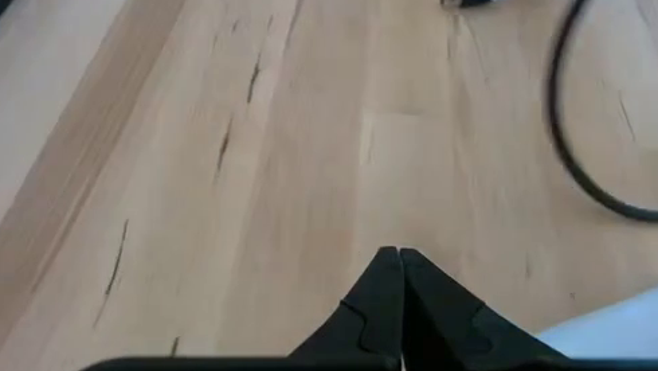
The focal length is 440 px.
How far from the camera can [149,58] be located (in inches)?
8.60

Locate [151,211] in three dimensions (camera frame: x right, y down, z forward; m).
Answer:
(-0.069, 0.010, 0.176)

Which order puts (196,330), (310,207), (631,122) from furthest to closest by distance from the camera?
(631,122) → (310,207) → (196,330)

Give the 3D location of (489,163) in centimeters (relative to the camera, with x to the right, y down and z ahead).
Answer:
(7.5, -1.0, 19.9)

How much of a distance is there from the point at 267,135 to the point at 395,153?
0.191ft

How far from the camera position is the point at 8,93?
0.661 feet

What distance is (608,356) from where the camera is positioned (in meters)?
0.117

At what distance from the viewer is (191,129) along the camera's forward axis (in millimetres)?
198

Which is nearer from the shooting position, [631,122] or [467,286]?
[467,286]

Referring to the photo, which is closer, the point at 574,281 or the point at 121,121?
the point at 574,281

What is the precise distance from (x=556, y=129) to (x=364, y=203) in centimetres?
11.1

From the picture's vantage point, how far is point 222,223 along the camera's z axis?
0.573 feet

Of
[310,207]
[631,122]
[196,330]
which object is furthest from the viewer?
[631,122]

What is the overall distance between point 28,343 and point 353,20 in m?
0.207

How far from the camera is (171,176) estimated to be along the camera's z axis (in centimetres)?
18.4

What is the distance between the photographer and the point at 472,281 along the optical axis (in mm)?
167

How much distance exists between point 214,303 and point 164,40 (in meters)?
0.139

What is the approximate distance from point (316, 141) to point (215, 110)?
0.049 m

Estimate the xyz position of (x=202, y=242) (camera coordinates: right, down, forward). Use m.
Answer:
(-0.048, 0.022, 0.170)

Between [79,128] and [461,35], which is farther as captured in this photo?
[461,35]

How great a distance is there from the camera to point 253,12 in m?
0.242

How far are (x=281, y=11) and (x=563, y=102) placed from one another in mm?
161

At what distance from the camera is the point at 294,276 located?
0.540 ft
